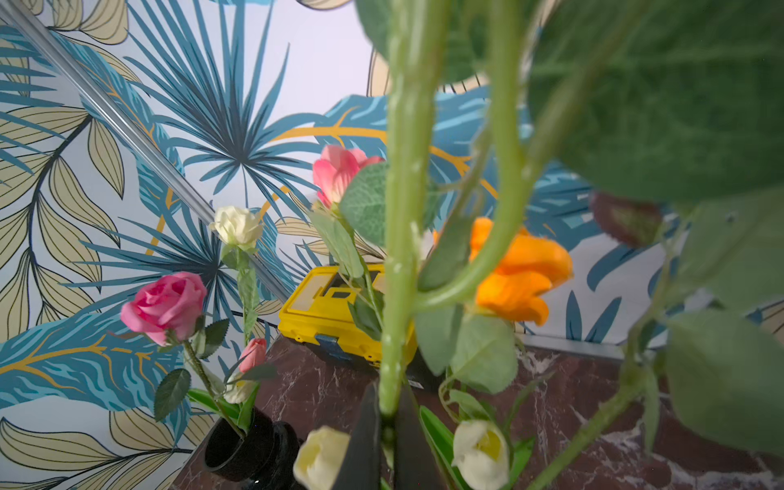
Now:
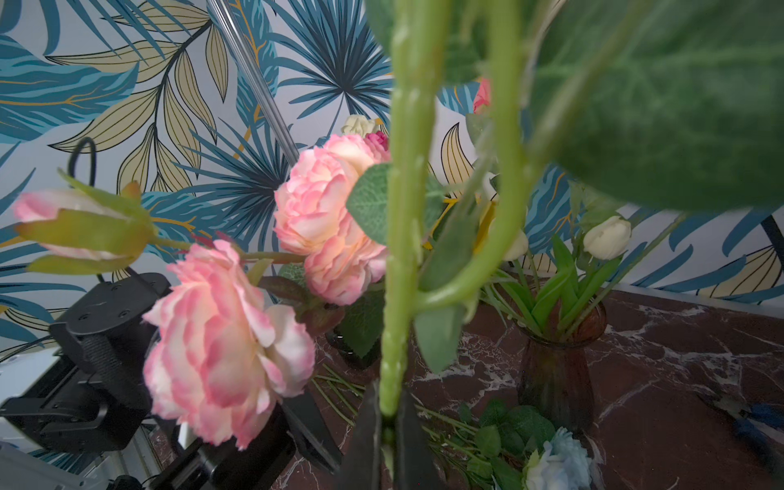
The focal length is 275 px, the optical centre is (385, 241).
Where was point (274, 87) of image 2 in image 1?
[180, 167]
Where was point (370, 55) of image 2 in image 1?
[249, 123]
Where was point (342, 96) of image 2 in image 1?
[242, 167]
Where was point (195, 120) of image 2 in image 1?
[86, 229]
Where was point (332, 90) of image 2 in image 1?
[231, 163]
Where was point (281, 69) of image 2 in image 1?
[178, 149]
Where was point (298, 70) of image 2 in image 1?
[193, 147]
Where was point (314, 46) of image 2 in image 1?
[196, 122]
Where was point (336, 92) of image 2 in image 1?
[235, 165]
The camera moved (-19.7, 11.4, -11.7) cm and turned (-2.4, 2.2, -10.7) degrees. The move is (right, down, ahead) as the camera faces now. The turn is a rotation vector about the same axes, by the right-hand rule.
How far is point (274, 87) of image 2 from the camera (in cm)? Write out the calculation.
Same point in image 1: (180, 167)
Lens distortion: small, but non-square pixels can throw off triangulation
Depth ≈ 82.1 cm
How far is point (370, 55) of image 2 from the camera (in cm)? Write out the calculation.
Same point in image 1: (249, 123)
Lens distortion: small, but non-square pixels can throw off triangulation
Depth ≈ 61.5 cm
